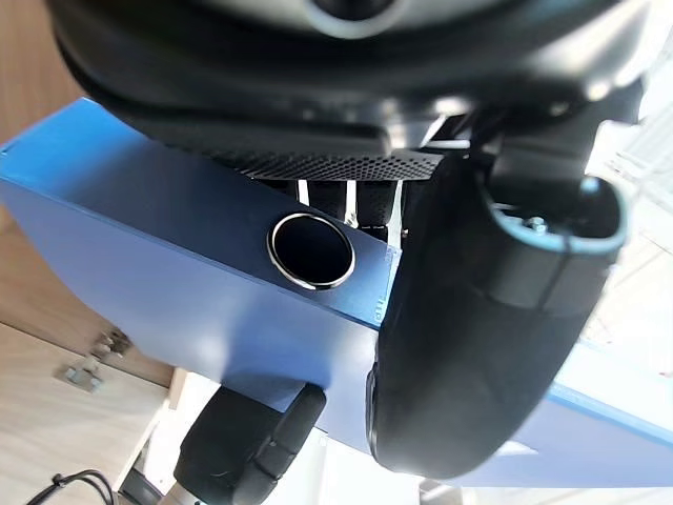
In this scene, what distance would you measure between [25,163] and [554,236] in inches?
4.97

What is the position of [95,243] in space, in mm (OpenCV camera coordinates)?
(-79, -8, 97)

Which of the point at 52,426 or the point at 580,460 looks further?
the point at 52,426

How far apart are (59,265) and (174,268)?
6.1cm

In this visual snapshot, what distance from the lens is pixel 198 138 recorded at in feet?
0.20

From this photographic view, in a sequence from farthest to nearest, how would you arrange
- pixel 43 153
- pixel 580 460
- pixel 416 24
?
pixel 580 460 → pixel 43 153 → pixel 416 24

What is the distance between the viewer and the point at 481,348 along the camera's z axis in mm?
50

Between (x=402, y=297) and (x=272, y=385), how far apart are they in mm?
156

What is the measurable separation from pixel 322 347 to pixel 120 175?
85 millimetres

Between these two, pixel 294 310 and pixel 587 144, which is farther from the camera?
pixel 294 310

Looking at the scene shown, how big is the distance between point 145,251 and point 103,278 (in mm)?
40

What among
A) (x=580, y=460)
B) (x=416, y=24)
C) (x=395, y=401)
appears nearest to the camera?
(x=416, y=24)

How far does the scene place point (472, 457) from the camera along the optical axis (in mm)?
62

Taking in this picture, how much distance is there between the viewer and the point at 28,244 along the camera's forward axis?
53.0cm

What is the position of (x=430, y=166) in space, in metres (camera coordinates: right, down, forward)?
(0.020, -0.025, 0.076)

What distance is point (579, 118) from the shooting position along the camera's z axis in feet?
0.15

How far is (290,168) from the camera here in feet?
0.28

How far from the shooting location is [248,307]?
10.8cm

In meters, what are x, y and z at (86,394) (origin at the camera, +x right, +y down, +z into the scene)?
(-0.377, 0.180, 0.444)

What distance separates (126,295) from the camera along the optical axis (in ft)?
0.41

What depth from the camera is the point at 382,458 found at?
2.99 inches

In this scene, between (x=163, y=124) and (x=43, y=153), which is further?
(x=43, y=153)
